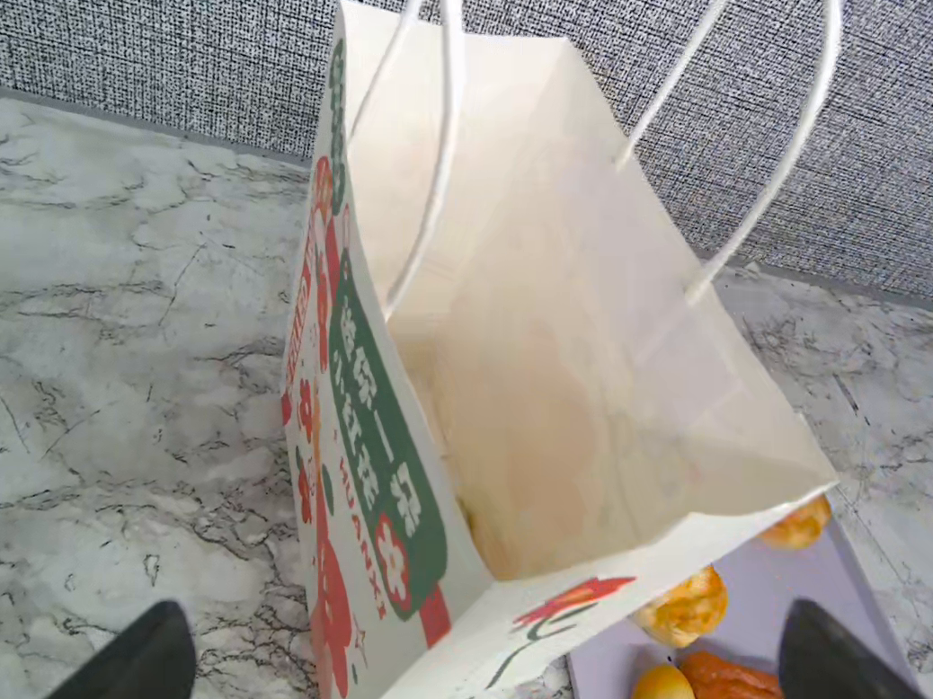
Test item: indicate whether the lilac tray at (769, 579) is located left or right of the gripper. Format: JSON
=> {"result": "right"}
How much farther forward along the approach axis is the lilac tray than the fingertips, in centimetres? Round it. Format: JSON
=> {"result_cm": 25}
